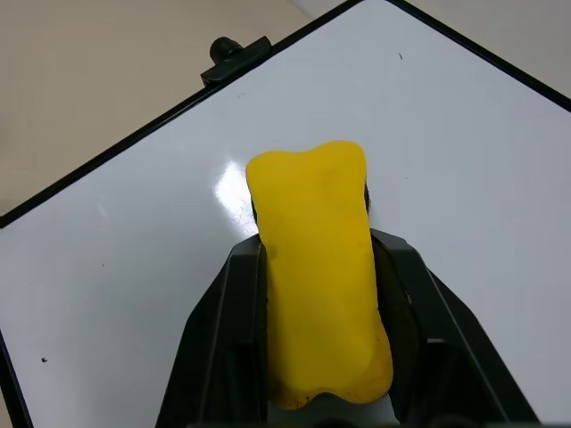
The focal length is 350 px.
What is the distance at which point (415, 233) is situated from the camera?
110 mm

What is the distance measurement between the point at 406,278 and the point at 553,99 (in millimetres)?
108

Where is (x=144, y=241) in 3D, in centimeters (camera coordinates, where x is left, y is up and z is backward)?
(4.5, -0.9, -11.5)

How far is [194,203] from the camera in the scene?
4.72 inches

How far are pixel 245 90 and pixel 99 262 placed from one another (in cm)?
8.2

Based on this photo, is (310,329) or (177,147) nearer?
(310,329)

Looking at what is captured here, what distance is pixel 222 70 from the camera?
5.54 inches

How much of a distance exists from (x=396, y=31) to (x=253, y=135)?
0.249 feet

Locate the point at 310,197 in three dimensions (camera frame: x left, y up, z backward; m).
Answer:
(-0.008, 0.004, -0.094)

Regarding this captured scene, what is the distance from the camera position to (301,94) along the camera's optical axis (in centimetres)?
13.6

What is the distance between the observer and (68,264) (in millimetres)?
112

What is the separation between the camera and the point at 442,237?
109 millimetres

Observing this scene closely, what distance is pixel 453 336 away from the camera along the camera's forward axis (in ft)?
0.202

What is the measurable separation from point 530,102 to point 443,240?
65mm

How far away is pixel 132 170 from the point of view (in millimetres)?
126

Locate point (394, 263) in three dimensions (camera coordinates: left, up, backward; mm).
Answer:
(-25, -11, -76)

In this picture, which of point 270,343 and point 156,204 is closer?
point 270,343

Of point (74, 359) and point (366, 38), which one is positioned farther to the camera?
point (366, 38)

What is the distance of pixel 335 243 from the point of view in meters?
0.086
